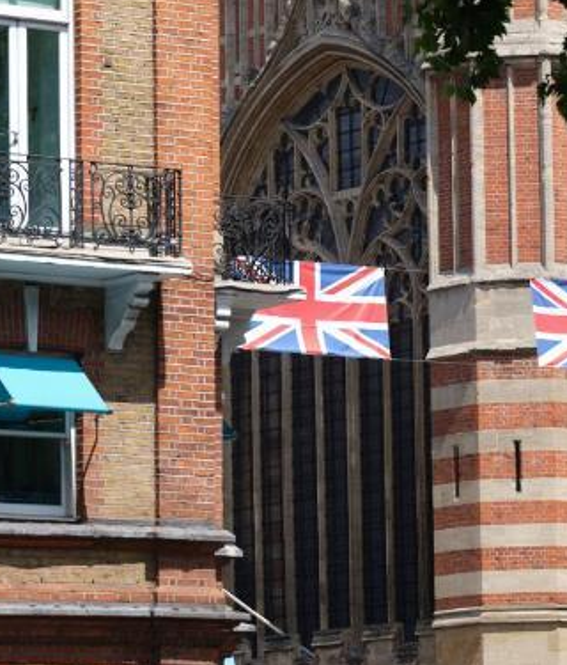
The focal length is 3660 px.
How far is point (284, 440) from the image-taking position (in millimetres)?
61081

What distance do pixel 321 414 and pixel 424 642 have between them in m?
4.82

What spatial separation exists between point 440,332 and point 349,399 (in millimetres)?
3513

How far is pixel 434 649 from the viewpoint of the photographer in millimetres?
57039

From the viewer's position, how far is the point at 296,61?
203 feet

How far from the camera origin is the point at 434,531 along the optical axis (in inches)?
2244

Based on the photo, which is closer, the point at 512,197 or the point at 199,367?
the point at 199,367

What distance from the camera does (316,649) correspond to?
5995 cm

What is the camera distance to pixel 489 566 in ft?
184

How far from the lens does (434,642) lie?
56.9 metres

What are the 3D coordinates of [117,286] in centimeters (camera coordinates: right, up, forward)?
(-149, 41, 3295)

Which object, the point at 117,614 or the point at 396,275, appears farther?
the point at 396,275

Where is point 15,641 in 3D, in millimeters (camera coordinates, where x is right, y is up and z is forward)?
(-2365, -2716, 32240)

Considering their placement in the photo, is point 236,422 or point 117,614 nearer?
point 117,614

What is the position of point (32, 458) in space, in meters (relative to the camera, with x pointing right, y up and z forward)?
(-2.26, -1.13, 32.92)

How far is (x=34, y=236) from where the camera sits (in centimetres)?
3241

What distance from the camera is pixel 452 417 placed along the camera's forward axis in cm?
5642

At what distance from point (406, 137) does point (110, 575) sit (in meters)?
27.7

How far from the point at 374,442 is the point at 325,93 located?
20.9ft

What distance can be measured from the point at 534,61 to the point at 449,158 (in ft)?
7.61

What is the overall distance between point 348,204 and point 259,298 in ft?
83.2
